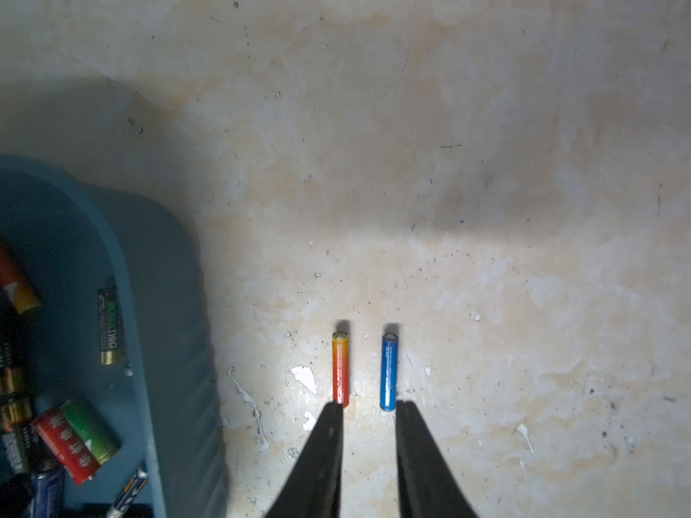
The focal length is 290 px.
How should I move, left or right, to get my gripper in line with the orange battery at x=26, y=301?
For the orange battery at x=26, y=301, it's left.
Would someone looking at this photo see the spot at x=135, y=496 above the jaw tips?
No.
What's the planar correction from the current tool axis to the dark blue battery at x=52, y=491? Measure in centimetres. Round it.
It's 20 cm left and 12 cm down.
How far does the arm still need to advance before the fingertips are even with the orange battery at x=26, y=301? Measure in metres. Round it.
0.08 m more.
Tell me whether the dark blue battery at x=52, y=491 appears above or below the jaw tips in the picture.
In the picture, the dark blue battery at x=52, y=491 is below the jaw tips.
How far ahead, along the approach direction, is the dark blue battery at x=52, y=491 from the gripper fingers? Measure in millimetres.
Roughly 40 mm ahead of the tips.
